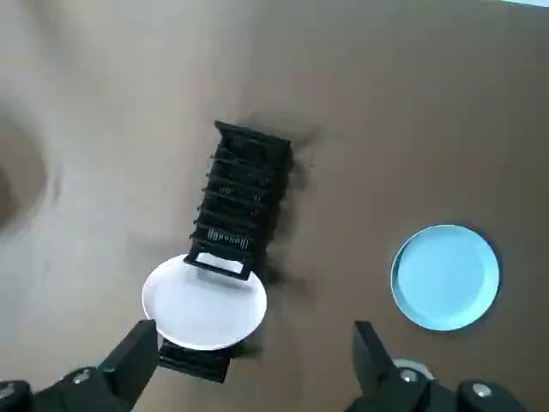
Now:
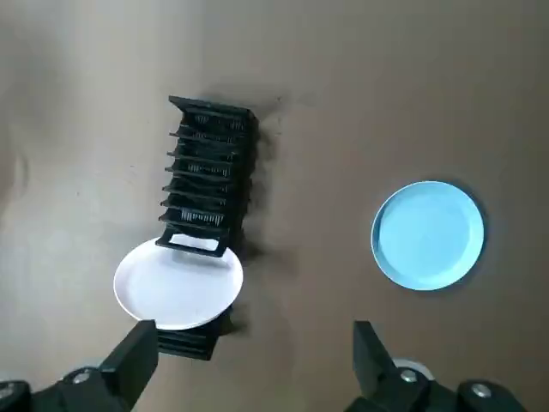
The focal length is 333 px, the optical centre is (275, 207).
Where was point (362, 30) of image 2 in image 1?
[398, 78]
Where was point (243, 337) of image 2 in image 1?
[256, 362]
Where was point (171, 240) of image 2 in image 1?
[197, 259]
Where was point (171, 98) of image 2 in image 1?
[216, 123]
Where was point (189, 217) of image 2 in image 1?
[215, 237]
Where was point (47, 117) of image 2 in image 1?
[90, 128]
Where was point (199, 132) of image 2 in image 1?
[234, 156]
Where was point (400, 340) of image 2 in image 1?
hidden
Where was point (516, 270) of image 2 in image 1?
[529, 319]
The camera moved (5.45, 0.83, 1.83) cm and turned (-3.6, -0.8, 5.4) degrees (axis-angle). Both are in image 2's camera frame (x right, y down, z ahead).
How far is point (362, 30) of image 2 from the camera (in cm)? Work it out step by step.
Same point in image 1: (398, 78)
Lens distortion: small
Without the rotation = (398, 78) rotated by (3.6, 0.8, -5.4) degrees = (393, 41)
Parallax in x = 393 − 362 = 31 px
Pixels from centre = 393 − 275 = 118 px
Depth = (focal length × move right − pixels from centre × move ahead) ÷ parallax = (333 × 5.45 − 118 × 1.83) ÷ 31 = (1814.85 − 215.94) ÷ 31 = 1598.91 ÷ 31 = 51.6 cm
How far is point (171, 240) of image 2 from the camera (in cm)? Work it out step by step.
Same point in image 1: (197, 259)
Lens distortion: small
Without the rotation = (197, 259) rotated by (3.6, 0.8, -5.4) degrees = (207, 244)
Parallax in x = 207 − 171 = 36 px
Pixels from centre = 207 − 275 = -68 px
Depth = (focal length × move right − pixels from centre × move ahead) ÷ parallax = (333 × 5.45 − (-68) × 1.83) ÷ 36 = (1814.85 − (-124.44)) ÷ 36 = 1939.29 ÷ 36 = 53.9 cm
